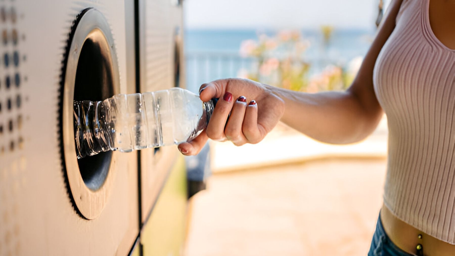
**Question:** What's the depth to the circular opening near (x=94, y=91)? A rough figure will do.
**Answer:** 75 cm

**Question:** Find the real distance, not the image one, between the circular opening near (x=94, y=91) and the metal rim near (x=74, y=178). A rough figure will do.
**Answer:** 14 cm

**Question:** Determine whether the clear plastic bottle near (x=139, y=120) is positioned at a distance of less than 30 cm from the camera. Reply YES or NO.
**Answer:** NO

